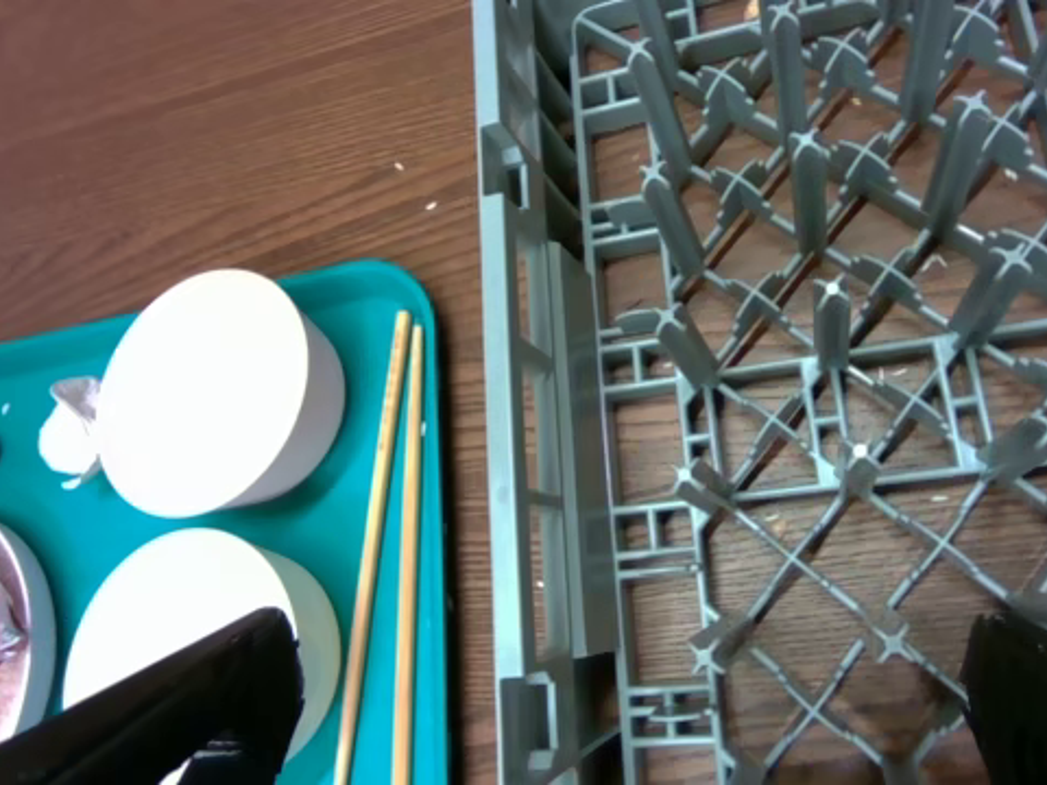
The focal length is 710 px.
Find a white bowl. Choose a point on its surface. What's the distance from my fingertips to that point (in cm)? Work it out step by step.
Where the fingertips would meet: pixel (631, 649), depth ≈ 9.5 cm
White bowl: pixel (219, 413), depth ≈ 35.0 cm
Ahead = object depth - fingertip depth = 35.0 - 9.5 = 25.5 cm
Right of the fingertips ≈ -20.6 cm
Down from the fingertips ≈ -2.3 cm
Distance = √(ahead² + right² + down²) = √(25.5² + (-20.6)² + (-2.3)²) = 32.9 cm
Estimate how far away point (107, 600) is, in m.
0.313
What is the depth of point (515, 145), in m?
0.269
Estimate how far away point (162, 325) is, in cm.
35.1
